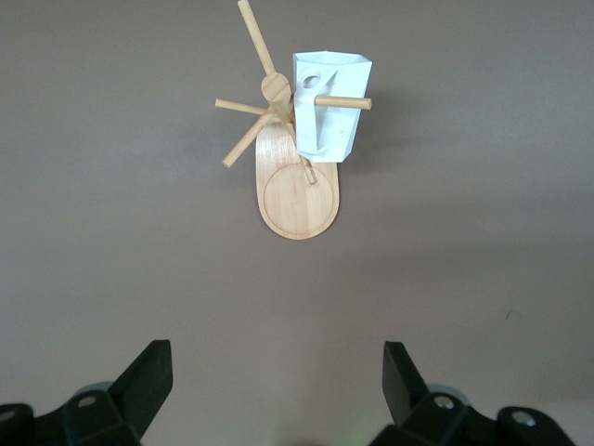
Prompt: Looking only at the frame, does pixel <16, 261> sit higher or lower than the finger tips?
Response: Higher

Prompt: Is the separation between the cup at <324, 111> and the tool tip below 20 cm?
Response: No

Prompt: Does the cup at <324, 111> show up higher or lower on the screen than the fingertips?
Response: Higher

